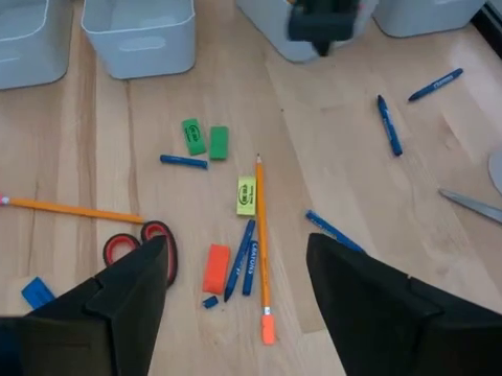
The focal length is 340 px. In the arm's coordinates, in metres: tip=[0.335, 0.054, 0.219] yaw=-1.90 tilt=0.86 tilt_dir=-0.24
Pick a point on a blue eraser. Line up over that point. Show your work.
Blue eraser: pixel (37, 292)
Going straight down, the gripper lands at: (239, 327)
Error right in the picture ≈ -0.199 m
Error up in the picture ≈ 0.030 m
Picture right, in the arm's axes = (cos(yaw), sin(yaw)) = (cos(-1.90), sin(-1.90)) = (-0.323, -0.946)
Picture up, in the arm's axes = (-sin(yaw), cos(yaw)) = (0.946, -0.323)
Move = error right · picture right + error up · picture up = -0.199 · (-0.323, -0.946) + 0.030 · (0.946, -0.323) = (0.093, 0.179) m
Target = tip + move = (0.335, 0.054) + (0.093, 0.179) = (0.428, 0.233) m
Distance to move = √(0.093² + 0.179²) = 0.202 m
Already lined up (within 0.02 m)? 0.202 ≥ 0.02, so no
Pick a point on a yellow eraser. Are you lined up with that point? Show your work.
Yellow eraser: pixel (246, 208)
Going straight down, the gripper lands at: (239, 327)
Error right in the picture ≈ 0.011 m
Error up in the picture ≈ 0.118 m
Picture right, in the arm's axes = (cos(yaw), sin(yaw)) = (cos(-1.90), sin(-1.90)) = (-0.323, -0.946)
Picture up, in the arm's axes = (-sin(yaw), cos(yaw)) = (0.946, -0.323)
Move = error right · picture right + error up · picture up = 0.011 · (-0.323, -0.946) + 0.118 · (0.946, -0.323) = (0.108, -0.049) m
Target = tip + move = (0.335, 0.054) + (0.108, -0.049) = (0.443, 0.005) m
Distance to move = √(0.108² + (-0.049)²) = 0.119 m
Lined up (within 0.02 m)? 0.119 ≥ 0.02, so no
